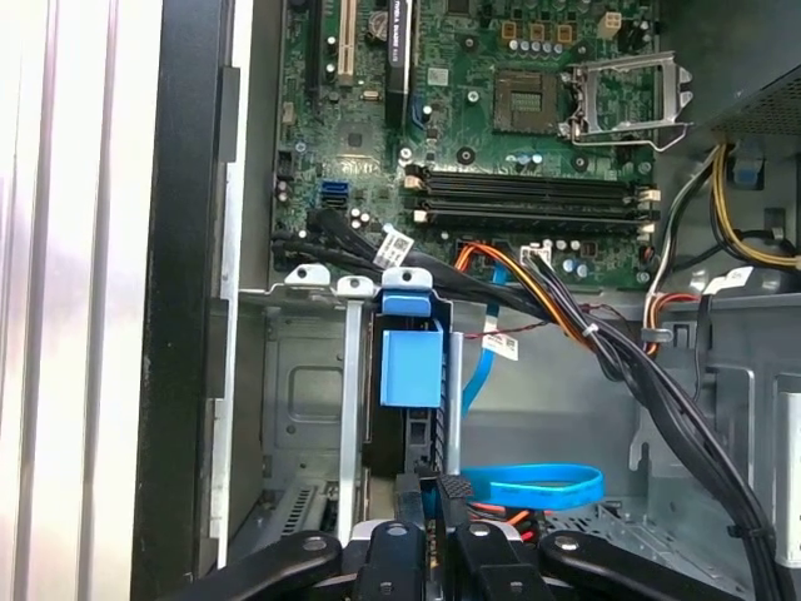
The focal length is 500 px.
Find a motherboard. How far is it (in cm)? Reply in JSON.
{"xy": [438, 119], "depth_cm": 31.9}
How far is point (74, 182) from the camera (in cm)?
32.5
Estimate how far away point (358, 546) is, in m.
0.111
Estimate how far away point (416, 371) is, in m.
0.171
